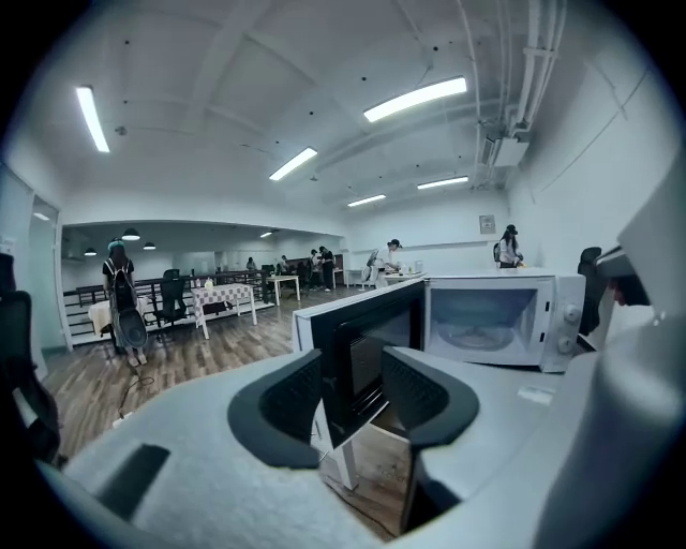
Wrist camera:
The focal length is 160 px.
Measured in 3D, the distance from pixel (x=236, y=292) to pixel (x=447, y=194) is 5.92 m.
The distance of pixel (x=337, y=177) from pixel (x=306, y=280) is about 3.22 m.
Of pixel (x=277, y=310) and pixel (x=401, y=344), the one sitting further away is pixel (x=277, y=310).
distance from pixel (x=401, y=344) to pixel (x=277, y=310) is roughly 3.82 m
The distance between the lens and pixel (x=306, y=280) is 5.11 m.
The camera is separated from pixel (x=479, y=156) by 2.34 m.
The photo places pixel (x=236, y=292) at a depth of 2.40 m.
